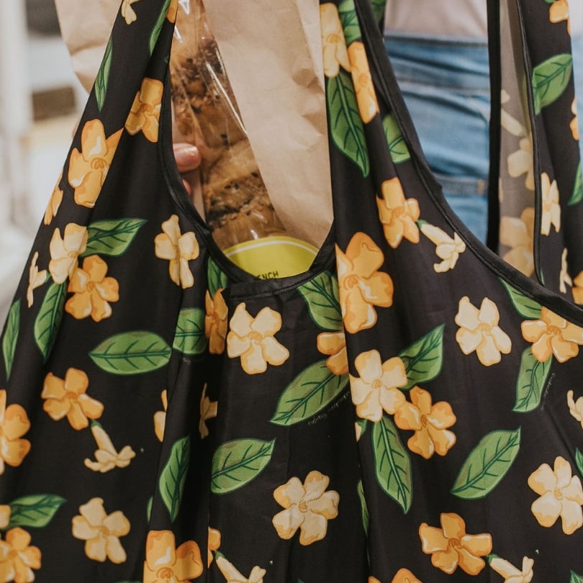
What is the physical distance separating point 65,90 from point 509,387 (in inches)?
48.2

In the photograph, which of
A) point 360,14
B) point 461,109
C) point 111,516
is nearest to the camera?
point 360,14

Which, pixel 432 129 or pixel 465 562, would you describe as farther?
pixel 432 129

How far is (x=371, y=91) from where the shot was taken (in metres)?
0.54

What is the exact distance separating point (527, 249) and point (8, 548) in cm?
38

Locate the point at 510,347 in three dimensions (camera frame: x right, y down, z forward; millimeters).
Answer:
(119, 30, 578)

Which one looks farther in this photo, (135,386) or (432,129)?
(432,129)

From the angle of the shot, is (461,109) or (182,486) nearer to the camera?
(182,486)

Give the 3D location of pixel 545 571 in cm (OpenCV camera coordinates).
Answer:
(14, 16, 60)

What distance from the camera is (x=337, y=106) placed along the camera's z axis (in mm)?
551

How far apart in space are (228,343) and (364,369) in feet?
0.26

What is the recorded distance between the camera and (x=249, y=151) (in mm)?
667

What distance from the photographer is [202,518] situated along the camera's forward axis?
634mm

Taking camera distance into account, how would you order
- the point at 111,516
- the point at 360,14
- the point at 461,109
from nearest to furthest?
the point at 360,14 < the point at 111,516 < the point at 461,109

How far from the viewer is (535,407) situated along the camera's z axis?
586 millimetres

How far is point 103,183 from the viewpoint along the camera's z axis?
600mm

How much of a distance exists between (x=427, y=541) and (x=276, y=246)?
7.4 inches

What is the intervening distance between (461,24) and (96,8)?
0.28 meters

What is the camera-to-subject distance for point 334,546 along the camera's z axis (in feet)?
2.02

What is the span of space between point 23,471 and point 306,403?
20 cm

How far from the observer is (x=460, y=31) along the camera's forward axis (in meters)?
0.79

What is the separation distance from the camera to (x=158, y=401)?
641mm

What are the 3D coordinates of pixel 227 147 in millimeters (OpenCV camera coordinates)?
(-41, -92, 678)
